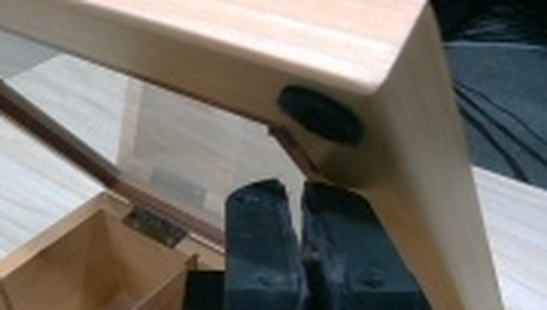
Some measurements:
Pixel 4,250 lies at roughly 0.44 m from the camera.
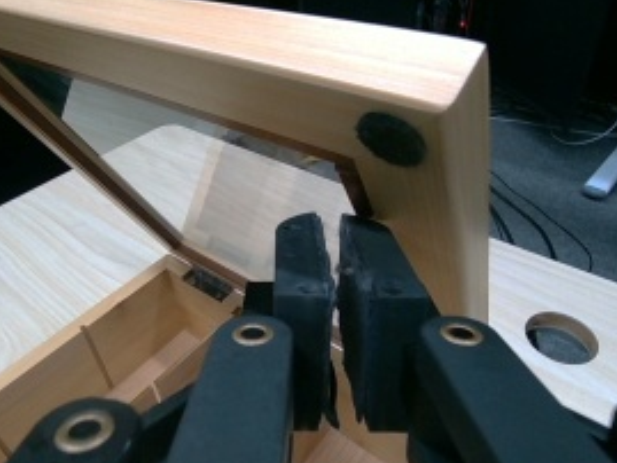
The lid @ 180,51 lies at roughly 0.09 m from the camera.
